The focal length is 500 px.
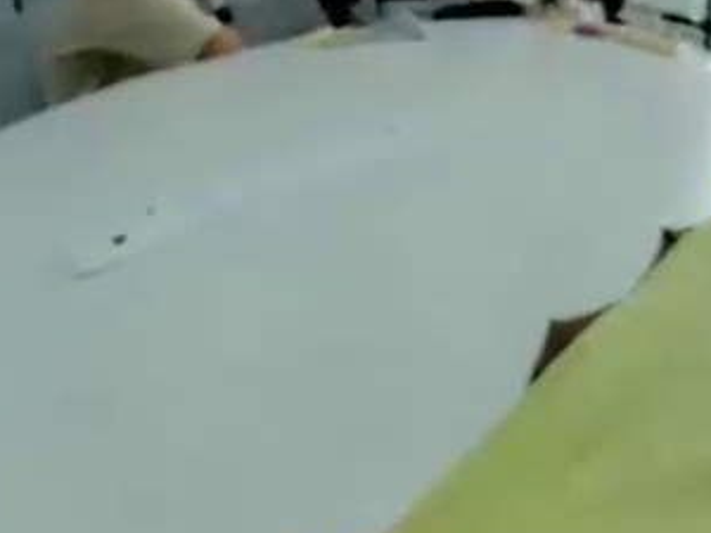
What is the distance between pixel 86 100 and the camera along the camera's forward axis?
715mm

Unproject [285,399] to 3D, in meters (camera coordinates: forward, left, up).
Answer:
(0.176, 0.025, -0.047)

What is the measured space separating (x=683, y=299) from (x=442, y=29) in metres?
0.970

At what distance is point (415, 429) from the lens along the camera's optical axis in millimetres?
162

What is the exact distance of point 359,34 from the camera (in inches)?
35.74

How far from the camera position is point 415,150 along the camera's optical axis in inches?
14.76

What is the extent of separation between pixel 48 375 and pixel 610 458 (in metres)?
0.225

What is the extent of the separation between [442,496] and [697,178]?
1.191 feet

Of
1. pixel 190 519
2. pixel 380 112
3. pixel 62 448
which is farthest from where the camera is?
pixel 380 112

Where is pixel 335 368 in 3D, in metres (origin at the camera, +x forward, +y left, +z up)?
(0.189, 0.008, -0.038)

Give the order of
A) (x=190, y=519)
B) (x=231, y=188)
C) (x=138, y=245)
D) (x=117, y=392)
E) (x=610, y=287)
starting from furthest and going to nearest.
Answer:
1. (x=231, y=188)
2. (x=138, y=245)
3. (x=610, y=287)
4. (x=117, y=392)
5. (x=190, y=519)

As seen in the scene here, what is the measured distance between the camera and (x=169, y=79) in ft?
2.414

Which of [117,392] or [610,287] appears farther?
[610,287]

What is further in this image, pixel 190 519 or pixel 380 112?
pixel 380 112

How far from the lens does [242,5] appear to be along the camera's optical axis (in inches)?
63.20

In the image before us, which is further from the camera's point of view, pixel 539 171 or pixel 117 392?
pixel 539 171

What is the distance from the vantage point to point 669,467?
13.3 cm

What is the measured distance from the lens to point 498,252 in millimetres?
252

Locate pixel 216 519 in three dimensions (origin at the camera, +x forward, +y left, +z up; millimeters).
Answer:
(135, 42, -76)

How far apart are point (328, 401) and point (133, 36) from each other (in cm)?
95.8

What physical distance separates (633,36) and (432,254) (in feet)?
4.303

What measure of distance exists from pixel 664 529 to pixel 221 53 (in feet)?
3.204

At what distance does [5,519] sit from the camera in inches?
5.08
